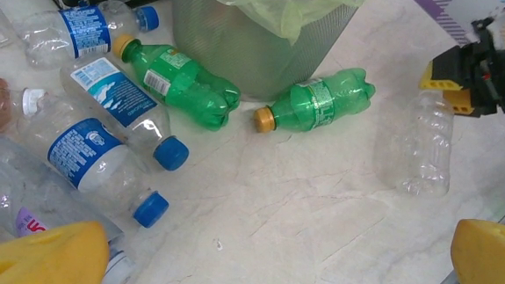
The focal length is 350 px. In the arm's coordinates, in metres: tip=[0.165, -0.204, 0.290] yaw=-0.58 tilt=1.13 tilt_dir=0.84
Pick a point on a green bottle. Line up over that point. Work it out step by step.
Green bottle: pixel (313, 103)
Spot straight below the gripper: below the picture
Gap right in the picture ~ 0.111 m
Gap up in the picture ~ 0.229 m
Picture right, in the arm's axes = (cos(yaw), sin(yaw)) = (cos(-0.58), sin(-0.58)) = (0.836, -0.548)
Picture up, in the arm's axes = (-sin(yaw), cos(yaw)) = (0.548, 0.836)
Move = gap right * picture right + gap up * picture up = 0.111 * (0.836, -0.548) + 0.229 * (0.548, 0.836) = (0.218, 0.131) m
Target = tip + move = (0.165, -0.204) + (0.218, 0.131) = (0.383, -0.073) m
Distance to move = sqrt(0.218**2 + 0.131**2) = 0.254 m
Lined up already (within 0.02 m)? 0.254 >= 0.02, so no
